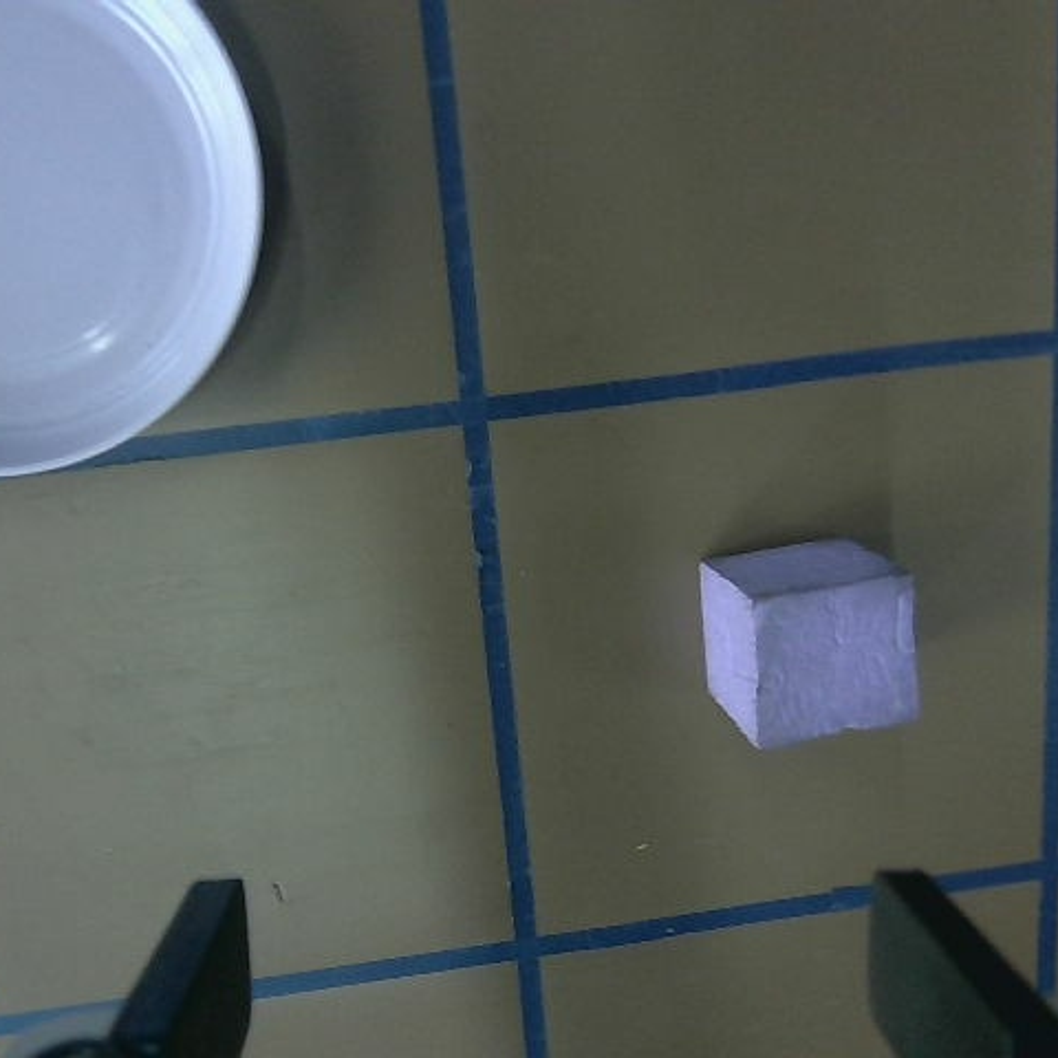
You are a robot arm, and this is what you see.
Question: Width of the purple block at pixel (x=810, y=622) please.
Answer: 8.0 cm

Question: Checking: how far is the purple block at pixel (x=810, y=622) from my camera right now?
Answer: 36.2 cm

